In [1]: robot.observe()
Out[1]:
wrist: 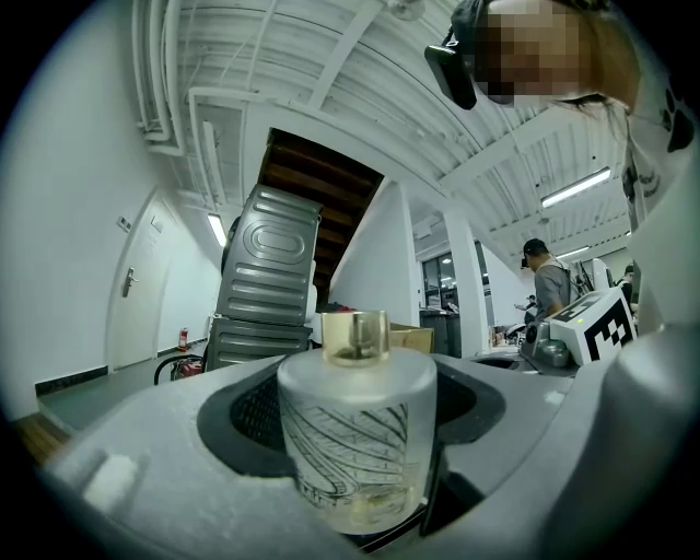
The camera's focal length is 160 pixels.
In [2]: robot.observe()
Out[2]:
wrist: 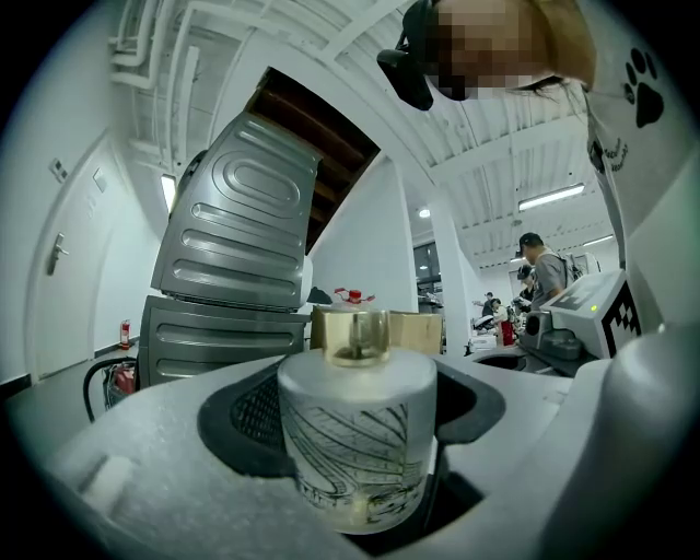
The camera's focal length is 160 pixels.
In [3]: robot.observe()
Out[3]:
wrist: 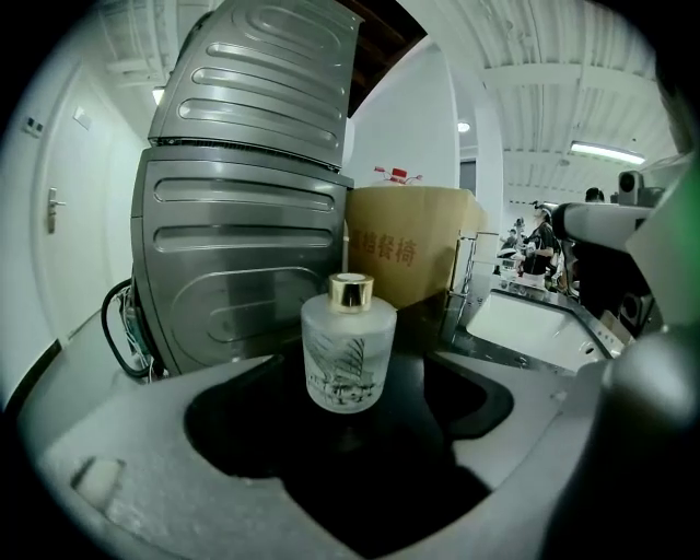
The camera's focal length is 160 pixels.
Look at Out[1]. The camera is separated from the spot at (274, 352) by 75 centimeters.
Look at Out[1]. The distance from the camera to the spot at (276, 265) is 85 centimeters.
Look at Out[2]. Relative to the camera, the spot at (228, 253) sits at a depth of 42 centimeters.
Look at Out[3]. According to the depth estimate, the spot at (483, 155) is 118 centimeters from the camera.
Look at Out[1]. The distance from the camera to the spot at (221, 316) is 66 centimeters.
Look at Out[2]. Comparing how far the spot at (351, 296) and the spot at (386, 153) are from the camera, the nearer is the spot at (351, 296).
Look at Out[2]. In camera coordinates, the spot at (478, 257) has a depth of 429 centimeters.
